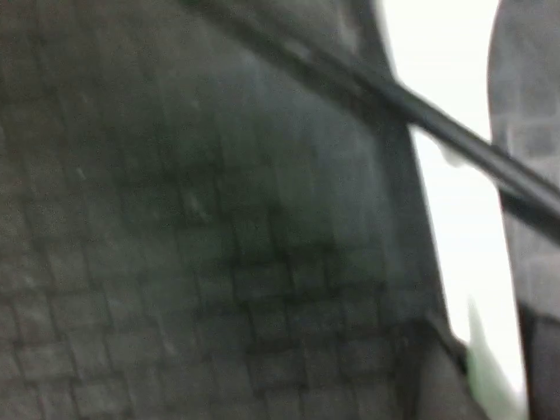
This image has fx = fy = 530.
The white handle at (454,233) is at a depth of 11.5 centimetres.
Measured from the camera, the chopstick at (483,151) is 11.0 centimetres away.
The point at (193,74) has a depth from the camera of 11.3 centimetres.
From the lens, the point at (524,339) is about 12.1 centimetres away.
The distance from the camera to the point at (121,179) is 11.7 centimetres.
